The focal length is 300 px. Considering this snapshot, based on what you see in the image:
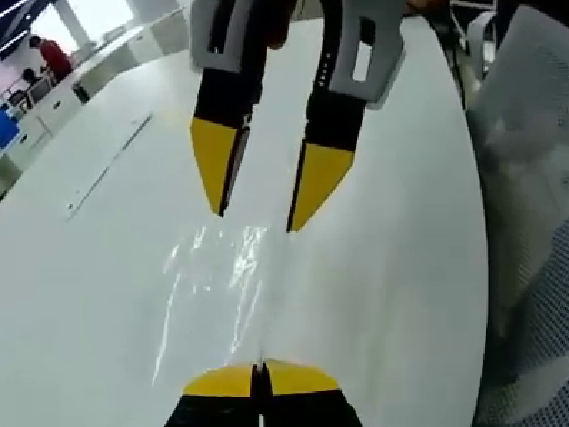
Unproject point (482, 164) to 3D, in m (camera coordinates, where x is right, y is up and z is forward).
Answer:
(0.226, 0.055, 0.286)

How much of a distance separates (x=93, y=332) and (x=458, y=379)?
1.143 ft

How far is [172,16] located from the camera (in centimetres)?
314.1

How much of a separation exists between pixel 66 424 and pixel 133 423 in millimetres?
100

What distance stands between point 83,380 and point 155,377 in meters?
0.10

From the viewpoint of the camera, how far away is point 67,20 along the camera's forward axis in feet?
13.10

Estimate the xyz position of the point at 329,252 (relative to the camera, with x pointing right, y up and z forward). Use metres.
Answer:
(0.039, -0.033, 0.260)

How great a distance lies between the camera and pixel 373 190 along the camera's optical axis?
29.0 centimetres

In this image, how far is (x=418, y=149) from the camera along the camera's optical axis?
309 millimetres

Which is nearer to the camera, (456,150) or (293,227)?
(293,227)

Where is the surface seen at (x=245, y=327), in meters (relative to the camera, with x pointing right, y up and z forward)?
(-0.031, -0.094, 0.234)

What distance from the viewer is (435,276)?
0.22 meters

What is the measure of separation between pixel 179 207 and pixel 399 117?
0.981ft

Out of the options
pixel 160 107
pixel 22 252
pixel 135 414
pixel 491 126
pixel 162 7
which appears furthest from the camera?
pixel 162 7

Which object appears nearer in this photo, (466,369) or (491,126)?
(466,369)

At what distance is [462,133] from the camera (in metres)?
0.30

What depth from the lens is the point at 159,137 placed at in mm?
502

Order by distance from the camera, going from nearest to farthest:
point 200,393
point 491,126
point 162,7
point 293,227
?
point 200,393 → point 293,227 → point 491,126 → point 162,7

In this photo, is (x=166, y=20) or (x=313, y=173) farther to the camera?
(x=166, y=20)

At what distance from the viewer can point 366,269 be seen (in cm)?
23.9

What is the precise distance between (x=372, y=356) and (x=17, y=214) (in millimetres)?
820

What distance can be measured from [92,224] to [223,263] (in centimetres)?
26.1

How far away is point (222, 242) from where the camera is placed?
30.1cm
